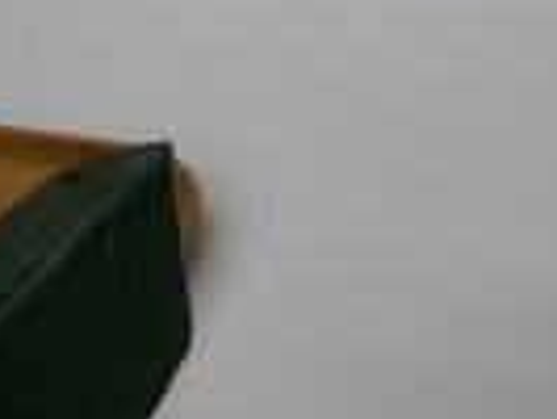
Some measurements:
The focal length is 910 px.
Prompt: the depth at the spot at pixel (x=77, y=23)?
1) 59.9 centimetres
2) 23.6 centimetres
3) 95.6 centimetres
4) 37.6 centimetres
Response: 4)

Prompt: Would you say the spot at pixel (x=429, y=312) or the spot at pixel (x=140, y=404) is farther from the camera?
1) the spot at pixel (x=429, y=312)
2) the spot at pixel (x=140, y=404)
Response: 1)

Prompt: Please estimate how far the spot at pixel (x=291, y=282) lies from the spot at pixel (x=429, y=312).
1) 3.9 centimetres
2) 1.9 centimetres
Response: 1)

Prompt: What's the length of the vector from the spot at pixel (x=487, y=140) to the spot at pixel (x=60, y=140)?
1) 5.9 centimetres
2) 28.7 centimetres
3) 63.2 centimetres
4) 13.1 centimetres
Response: 4)

